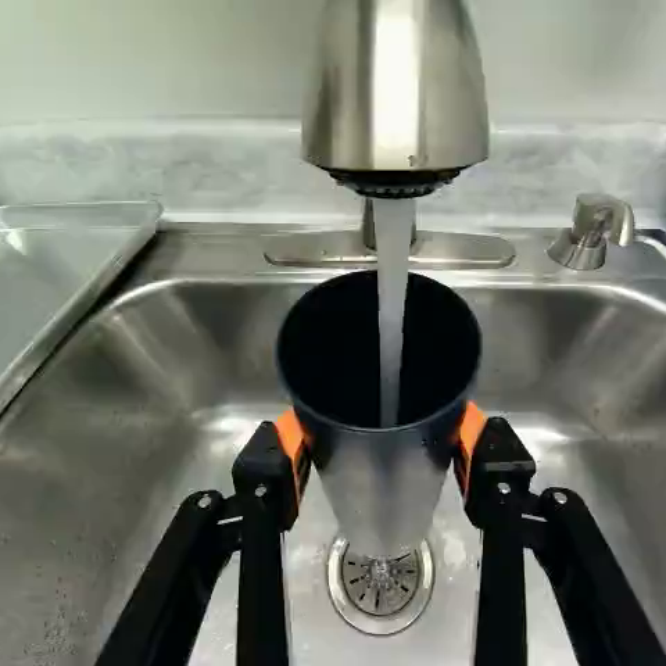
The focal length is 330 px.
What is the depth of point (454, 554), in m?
0.359
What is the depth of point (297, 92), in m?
0.340
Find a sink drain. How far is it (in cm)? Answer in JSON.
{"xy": [380, 595], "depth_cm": 34.0}
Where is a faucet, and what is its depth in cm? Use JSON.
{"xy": [598, 214], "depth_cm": 29.4}
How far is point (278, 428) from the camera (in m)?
0.141
